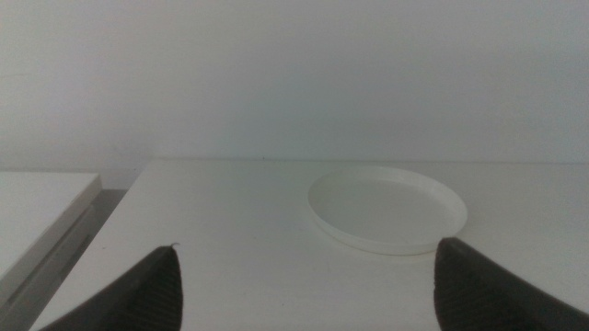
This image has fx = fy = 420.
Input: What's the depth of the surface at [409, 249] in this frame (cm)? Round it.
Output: 42 cm.
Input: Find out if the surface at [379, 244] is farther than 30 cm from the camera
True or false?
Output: True.
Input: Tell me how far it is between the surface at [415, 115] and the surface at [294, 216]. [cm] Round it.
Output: 26 cm.
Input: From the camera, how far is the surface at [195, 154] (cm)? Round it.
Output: 64 cm.
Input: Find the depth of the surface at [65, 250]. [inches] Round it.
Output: 19 in.
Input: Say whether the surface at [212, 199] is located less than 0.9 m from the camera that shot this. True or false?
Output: True.
